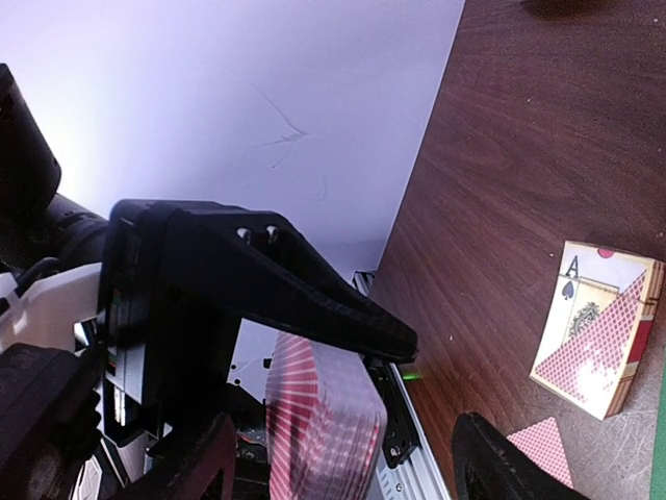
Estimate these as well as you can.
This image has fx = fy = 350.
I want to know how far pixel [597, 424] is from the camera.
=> approximately 0.155 m
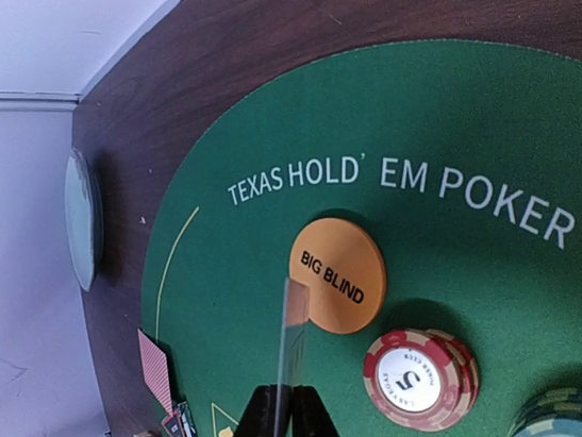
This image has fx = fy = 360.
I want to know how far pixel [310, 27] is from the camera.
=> approximately 0.151 m
